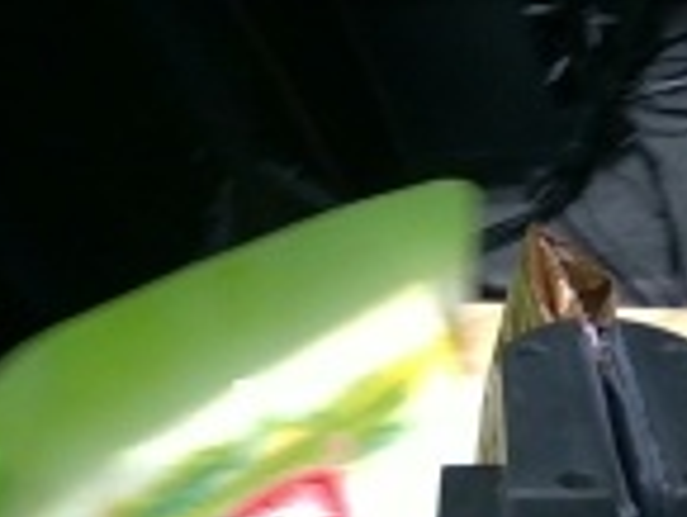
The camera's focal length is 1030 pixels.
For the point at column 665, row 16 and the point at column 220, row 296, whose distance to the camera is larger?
the point at column 665, row 16
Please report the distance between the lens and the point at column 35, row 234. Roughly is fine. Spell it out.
one hundred thirty-nine centimetres
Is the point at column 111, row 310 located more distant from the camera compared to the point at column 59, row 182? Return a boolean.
false
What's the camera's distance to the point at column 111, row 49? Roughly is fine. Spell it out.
one hundred forty-four centimetres
